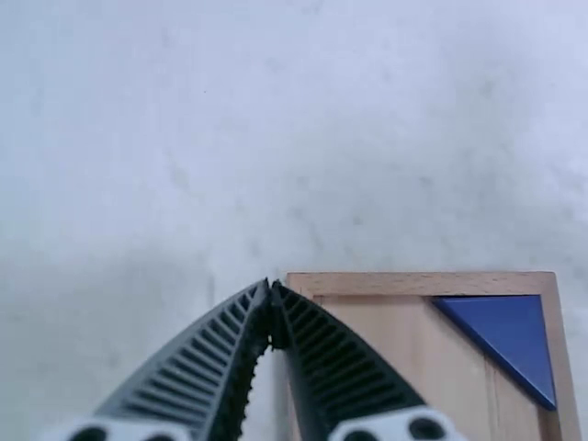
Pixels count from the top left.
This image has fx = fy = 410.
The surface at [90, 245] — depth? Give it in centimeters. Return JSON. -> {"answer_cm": 16.5}
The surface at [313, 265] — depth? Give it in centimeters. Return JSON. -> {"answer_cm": 17.7}
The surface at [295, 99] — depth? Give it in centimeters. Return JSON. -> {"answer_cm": 19.4}
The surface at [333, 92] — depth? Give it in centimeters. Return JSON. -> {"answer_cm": 19.8}
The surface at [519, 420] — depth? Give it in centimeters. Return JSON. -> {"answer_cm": 17.3}
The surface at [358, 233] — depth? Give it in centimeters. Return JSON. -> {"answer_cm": 18.4}
